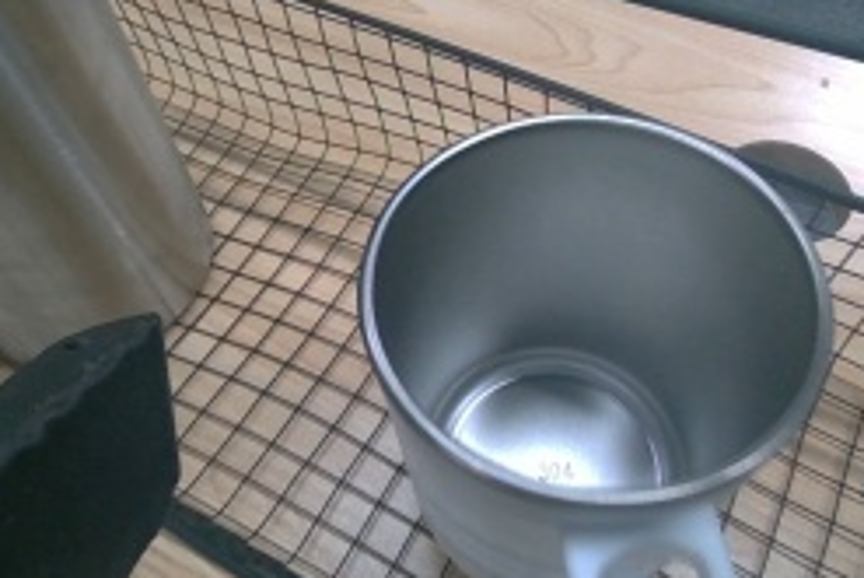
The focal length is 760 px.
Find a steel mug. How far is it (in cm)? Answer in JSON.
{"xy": [599, 355], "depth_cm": 22.0}
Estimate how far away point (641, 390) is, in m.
0.22
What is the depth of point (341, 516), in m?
0.22
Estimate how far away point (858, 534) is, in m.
0.21
